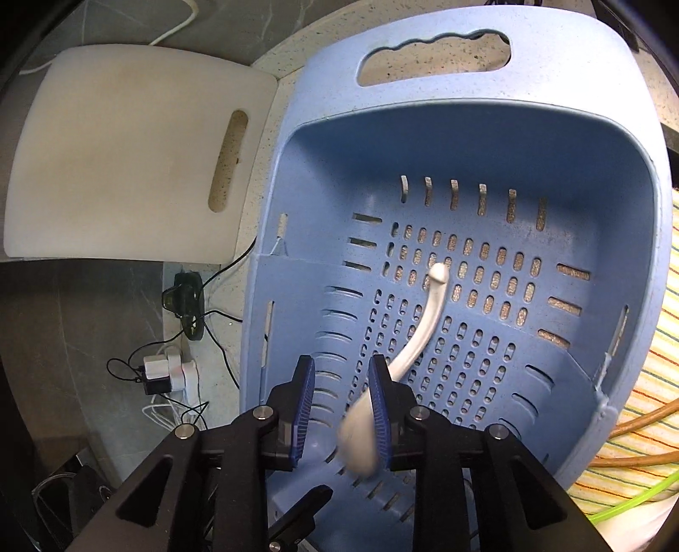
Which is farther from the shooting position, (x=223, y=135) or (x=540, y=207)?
(x=223, y=135)

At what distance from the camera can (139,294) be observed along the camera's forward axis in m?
0.457

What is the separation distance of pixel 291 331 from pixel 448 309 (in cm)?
10.5

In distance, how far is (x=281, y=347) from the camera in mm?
179

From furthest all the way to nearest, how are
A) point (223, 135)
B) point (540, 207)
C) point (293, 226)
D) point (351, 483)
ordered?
point (223, 135) → point (351, 483) → point (293, 226) → point (540, 207)

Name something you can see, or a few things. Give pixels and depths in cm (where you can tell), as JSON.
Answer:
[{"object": "cutting board", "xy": [127, 148]}, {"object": "spoon", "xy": [429, 314], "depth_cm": 14.3}]

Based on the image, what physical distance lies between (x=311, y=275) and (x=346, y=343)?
2.22 inches

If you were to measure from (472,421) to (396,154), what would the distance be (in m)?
0.153

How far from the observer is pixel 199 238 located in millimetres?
289

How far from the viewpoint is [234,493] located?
45mm

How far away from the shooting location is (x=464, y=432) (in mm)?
68

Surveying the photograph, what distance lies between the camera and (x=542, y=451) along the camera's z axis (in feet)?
0.258

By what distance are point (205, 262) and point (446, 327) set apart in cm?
29.1

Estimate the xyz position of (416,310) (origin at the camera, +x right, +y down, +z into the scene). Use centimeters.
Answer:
(4.5, 1.0, 15.6)

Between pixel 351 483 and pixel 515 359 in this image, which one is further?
pixel 351 483

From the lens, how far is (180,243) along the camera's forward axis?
272 mm

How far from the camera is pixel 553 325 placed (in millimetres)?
97

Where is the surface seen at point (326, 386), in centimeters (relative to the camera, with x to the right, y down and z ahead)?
(-1.2, 7.2, 19.8)
